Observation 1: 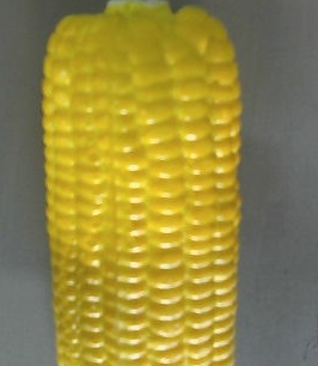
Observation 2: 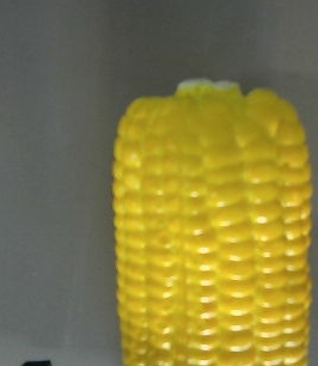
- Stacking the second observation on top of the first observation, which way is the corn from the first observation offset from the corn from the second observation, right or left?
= left
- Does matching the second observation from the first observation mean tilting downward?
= no
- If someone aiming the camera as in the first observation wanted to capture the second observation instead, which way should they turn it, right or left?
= left
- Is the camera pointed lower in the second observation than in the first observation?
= no
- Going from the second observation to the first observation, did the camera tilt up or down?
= down
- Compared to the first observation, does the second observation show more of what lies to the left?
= yes
